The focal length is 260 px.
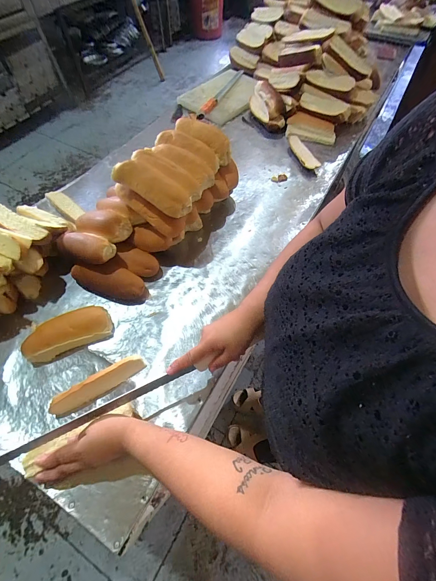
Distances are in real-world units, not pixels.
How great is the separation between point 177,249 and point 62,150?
6.740 ft

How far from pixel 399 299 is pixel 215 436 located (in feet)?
3.788

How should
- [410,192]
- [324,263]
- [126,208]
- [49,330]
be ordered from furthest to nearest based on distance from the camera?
1. [126,208]
2. [49,330]
3. [324,263]
4. [410,192]

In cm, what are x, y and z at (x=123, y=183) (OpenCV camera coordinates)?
(-17.5, -19.8, 48.7)

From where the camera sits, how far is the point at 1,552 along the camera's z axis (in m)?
0.951

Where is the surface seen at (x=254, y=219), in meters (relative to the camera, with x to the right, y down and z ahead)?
(0.091, -0.177, 0.660)

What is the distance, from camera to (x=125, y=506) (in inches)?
14.62

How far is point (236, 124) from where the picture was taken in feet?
2.822

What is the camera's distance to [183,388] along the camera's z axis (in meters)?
0.443

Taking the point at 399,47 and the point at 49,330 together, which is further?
the point at 399,47

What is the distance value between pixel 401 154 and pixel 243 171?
0.591m

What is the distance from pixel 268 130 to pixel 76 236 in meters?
0.694

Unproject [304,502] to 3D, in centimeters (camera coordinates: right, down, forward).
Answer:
(6.7, 16.3, 20.3)

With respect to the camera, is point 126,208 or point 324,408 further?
point 126,208

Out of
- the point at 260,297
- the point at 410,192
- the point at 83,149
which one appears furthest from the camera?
the point at 83,149

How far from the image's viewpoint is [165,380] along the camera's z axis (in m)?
0.394

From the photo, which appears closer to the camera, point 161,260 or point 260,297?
point 260,297

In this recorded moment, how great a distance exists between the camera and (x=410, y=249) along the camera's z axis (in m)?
0.194

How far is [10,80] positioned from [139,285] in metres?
2.340

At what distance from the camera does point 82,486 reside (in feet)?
1.256

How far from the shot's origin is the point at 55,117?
2.146 meters

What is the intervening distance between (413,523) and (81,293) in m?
0.565

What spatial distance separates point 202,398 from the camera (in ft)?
1.443
